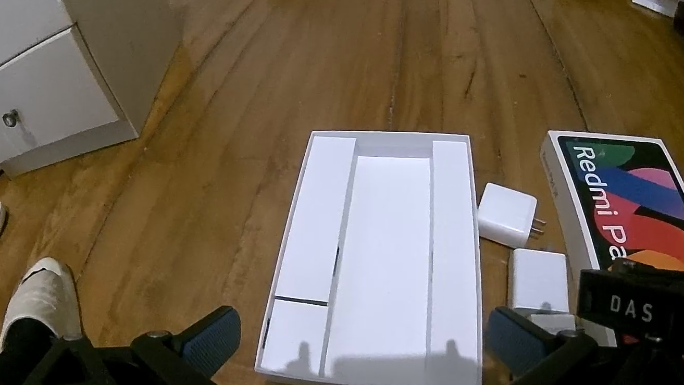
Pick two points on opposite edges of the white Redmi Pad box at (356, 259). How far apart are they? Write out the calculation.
Actual size ≈ 17.3 cm
Edges: (279, 256), (479, 266)
Size in the image = √((479 − 279)² + (266 − 256)²) = 200 px
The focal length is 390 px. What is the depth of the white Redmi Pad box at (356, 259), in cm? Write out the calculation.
Depth = focal length × actual size / size in the image = 390 × 17.3 / 200 = 33.7 cm
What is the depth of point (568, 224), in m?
0.350
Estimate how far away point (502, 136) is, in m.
0.444
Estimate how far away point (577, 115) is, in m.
0.463
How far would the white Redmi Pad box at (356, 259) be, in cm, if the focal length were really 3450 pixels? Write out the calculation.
Depth = focal length × actual size / size in the image = 3450 × 17.3 / 200 = 298.4 cm
